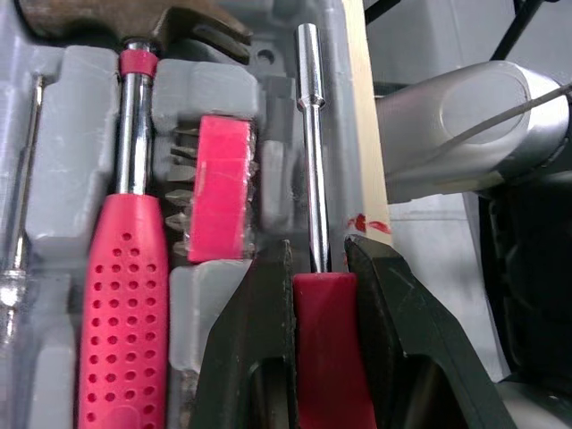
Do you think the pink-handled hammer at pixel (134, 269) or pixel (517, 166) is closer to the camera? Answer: Should be the pink-handled hammer at pixel (134, 269).
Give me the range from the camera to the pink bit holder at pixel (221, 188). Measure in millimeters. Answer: Around 107 mm.
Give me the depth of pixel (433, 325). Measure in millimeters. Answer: 63 mm.
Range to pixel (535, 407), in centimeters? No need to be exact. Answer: Somewhere near 21 cm.
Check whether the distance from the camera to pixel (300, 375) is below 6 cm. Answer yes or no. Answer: No.
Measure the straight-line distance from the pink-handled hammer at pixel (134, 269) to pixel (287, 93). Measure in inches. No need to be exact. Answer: Roughly 3 in in a straight line.
